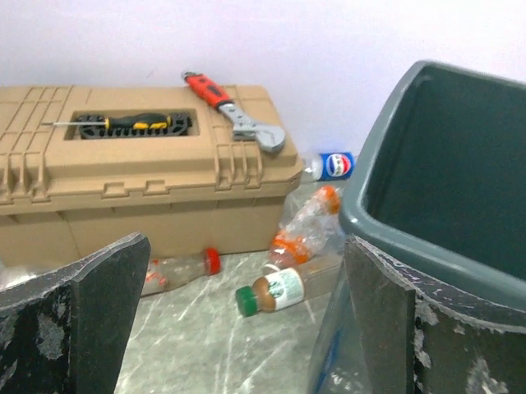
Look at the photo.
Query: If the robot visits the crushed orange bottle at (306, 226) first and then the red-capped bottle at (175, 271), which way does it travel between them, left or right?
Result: left
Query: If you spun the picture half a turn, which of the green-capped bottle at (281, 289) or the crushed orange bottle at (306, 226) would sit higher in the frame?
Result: the green-capped bottle
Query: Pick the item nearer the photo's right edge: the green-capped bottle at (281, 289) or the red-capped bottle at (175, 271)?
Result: the green-capped bottle
